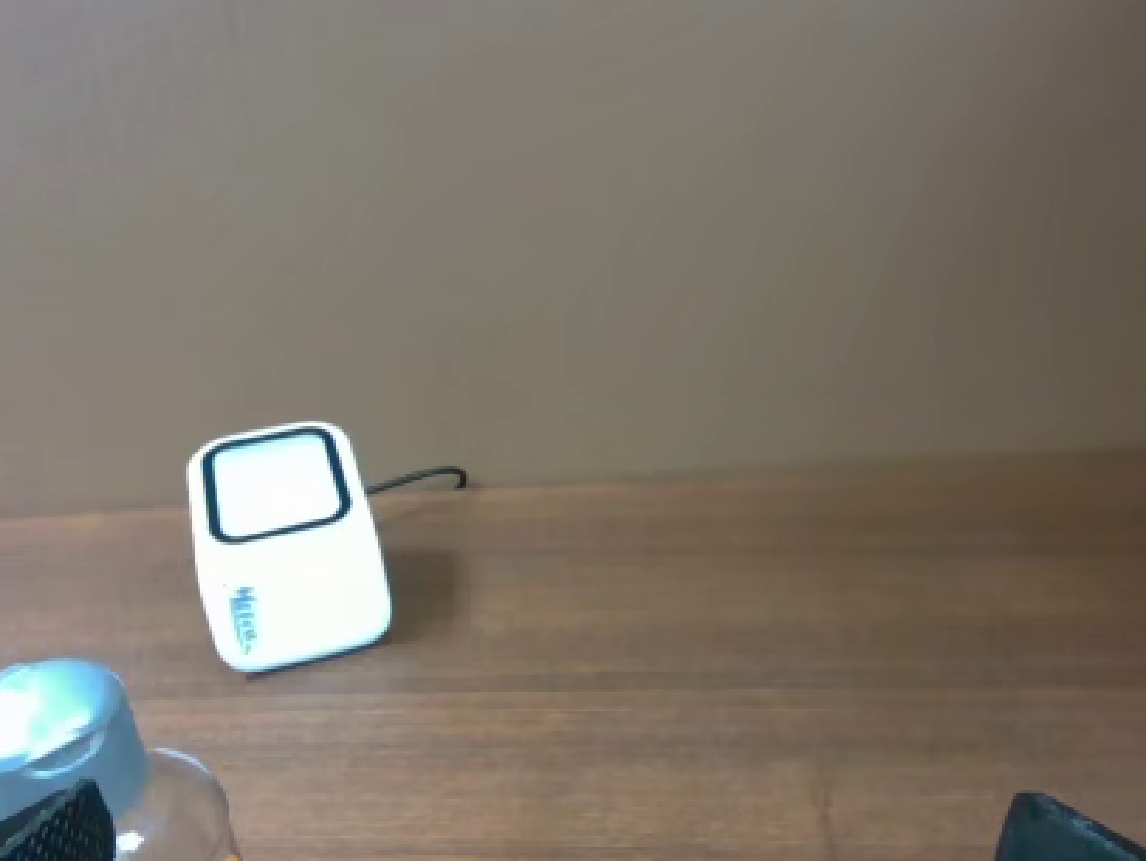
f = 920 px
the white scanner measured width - 9 cm
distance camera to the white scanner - 45 cm
